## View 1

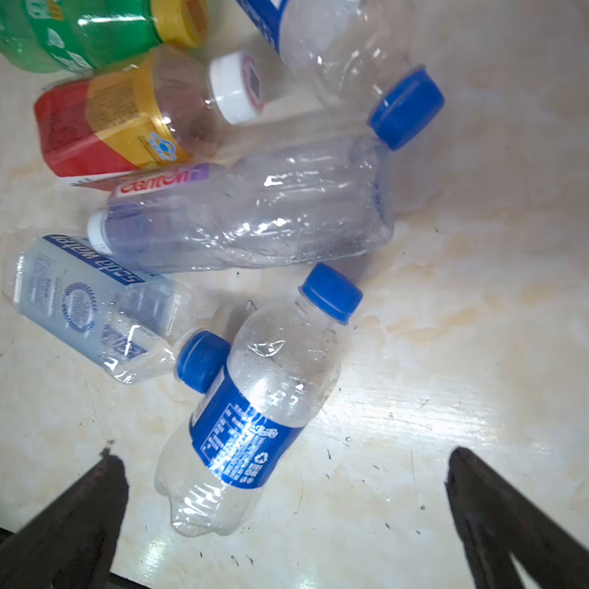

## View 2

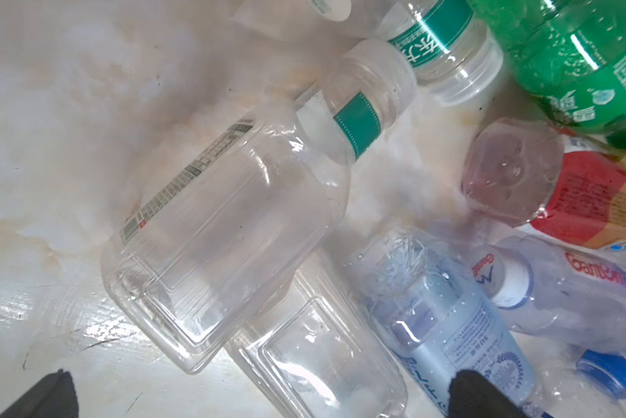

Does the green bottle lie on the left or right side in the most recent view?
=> Right
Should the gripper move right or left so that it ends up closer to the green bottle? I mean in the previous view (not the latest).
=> Left
